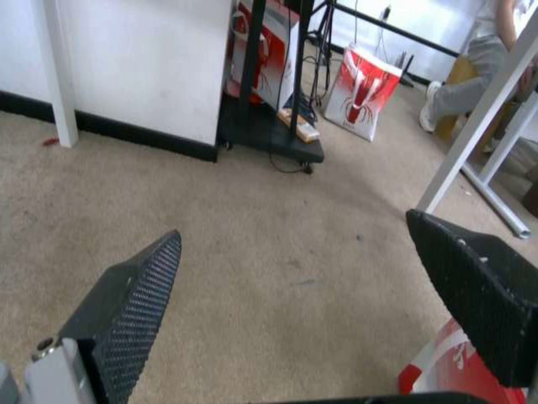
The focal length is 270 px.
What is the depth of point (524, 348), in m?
0.07
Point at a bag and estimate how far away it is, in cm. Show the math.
Pixel: (365, 83)
Edge pixels: (335, 80), (385, 103)
Size in pixels = √((385 - 335)² + (103 - 80)²) = 55 px
Physical size ≈ 26.4 cm
Distance from the camera = focal length · physical size / size in pixels = 270 · 26.4 / 55 = 129.6 cm
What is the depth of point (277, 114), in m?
1.11
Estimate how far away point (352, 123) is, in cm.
141.9
